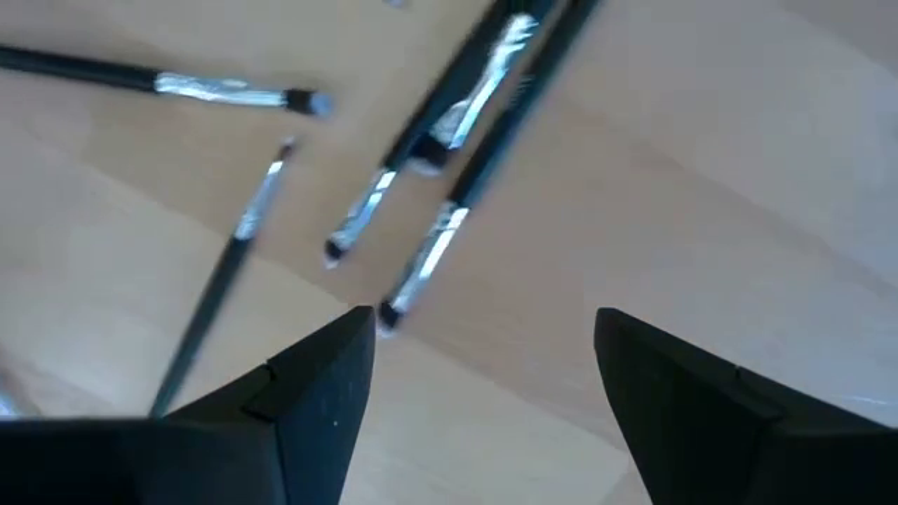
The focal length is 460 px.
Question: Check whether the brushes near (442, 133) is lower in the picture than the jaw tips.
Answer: no

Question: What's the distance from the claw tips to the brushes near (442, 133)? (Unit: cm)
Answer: about 6.2 cm

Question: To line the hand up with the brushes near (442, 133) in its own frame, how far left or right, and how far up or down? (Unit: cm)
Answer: 1.2 cm left / 4.0 cm up

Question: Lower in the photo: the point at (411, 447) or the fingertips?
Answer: the point at (411, 447)

